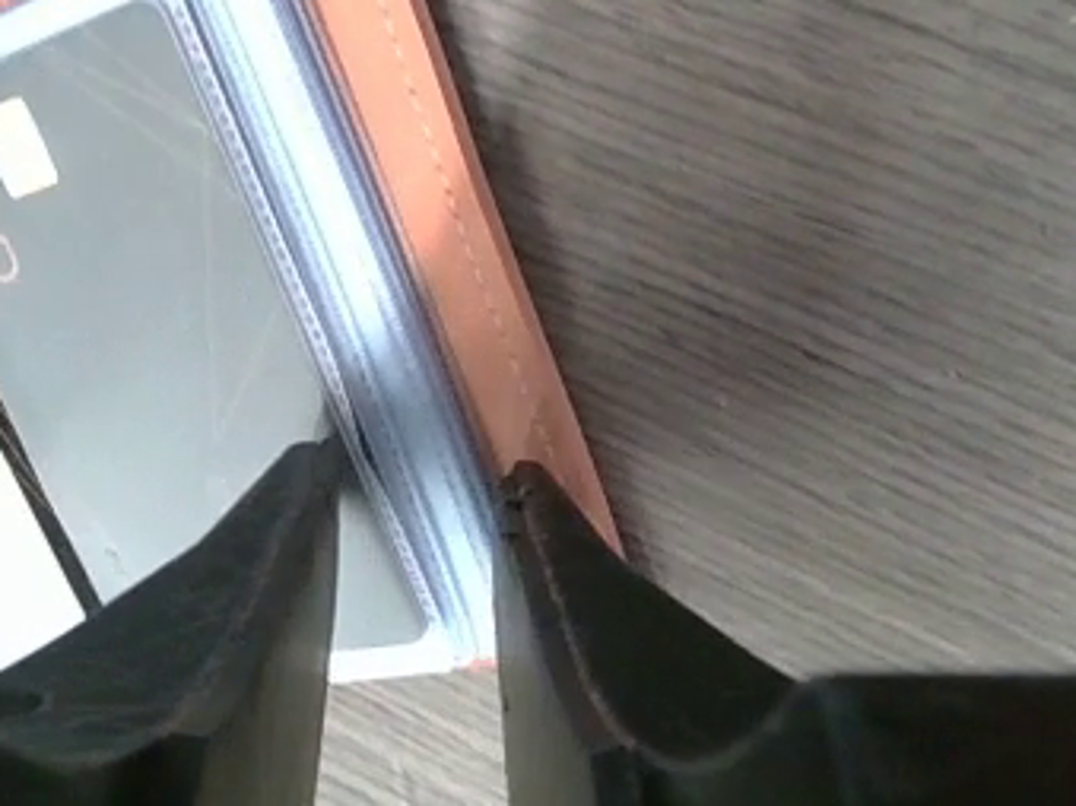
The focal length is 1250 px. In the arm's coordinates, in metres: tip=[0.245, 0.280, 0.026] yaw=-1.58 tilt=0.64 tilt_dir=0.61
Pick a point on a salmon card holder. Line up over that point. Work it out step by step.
Salmon card holder: at (134, 217)
Where the gripper would land: (410, 478)
Gap right in the picture ~ -0.033 m
Gap up in the picture ~ 0.030 m
Picture right, in the arm's axes = (cos(yaw), sin(yaw)) = (cos(-1.58), sin(-1.58)) = (-0.009, -1.000)
Picture up, in the arm's axes = (-sin(yaw), cos(yaw)) = (1.000, -0.009)
Move = gap right * picture right + gap up * picture up = -0.033 * (-0.009, -1.000) + 0.030 * (1.000, -0.009) = (0.030, 0.033) m
Target = tip + move = (0.245, 0.280) + (0.030, 0.033) = (0.275, 0.313) m
Distance to move = sqrt(0.030**2 + 0.033**2) = 0.045 m
Lined up already (within 0.02 m)? 0.045 >= 0.02, so no
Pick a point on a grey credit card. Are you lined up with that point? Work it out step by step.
Grey credit card: at (58, 195)
Where the gripper would land: (410, 478)
Gap right in the picture ~ -0.044 m
Gap up in the picture ~ 0.031 m
Picture right, in the arm's axes = (cos(yaw), sin(yaw)) = (cos(-1.58), sin(-1.58)) = (-0.009, -1.000)
Picture up, in the arm's axes = (-sin(yaw), cos(yaw)) = (1.000, -0.009)
Move = gap right * picture right + gap up * picture up = -0.044 * (-0.009, -1.000) + 0.031 * (1.000, -0.009) = (0.031, 0.044) m
Target = tip + move = (0.245, 0.280) + (0.031, 0.044) = (0.276, 0.324) m
Distance to move = sqrt(0.031**2 + 0.044**2) = 0.054 m
Lined up (within 0.02 m)? 0.054 >= 0.02, so no
